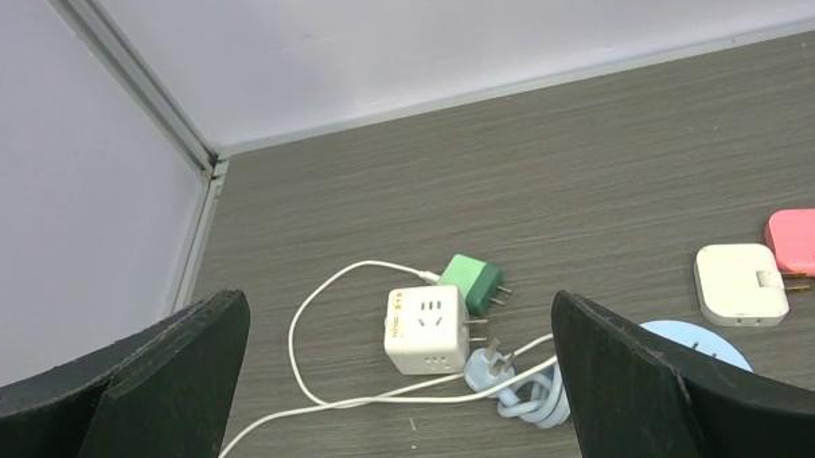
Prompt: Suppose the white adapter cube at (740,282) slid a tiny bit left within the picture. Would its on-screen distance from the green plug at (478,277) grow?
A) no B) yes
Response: A) no

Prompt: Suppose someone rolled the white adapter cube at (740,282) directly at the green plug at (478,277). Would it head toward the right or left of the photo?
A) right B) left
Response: B) left

